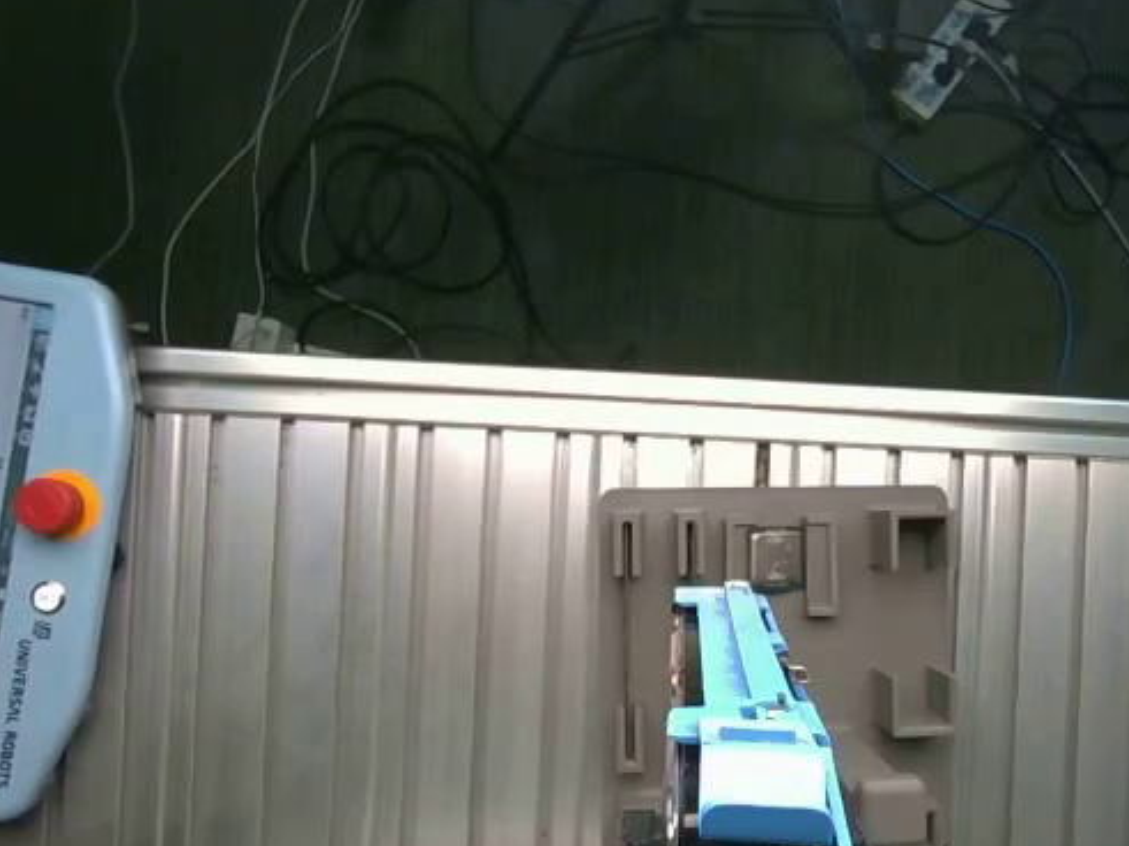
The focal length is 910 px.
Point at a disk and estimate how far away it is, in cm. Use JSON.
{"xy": [755, 819], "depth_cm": 11.1}
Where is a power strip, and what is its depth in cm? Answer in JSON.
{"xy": [950, 47], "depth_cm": 138.9}
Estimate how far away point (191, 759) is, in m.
0.52
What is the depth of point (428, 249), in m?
1.35
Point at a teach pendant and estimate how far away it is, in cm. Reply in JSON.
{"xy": [31, 559], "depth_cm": 48.1}
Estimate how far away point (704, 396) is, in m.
0.54
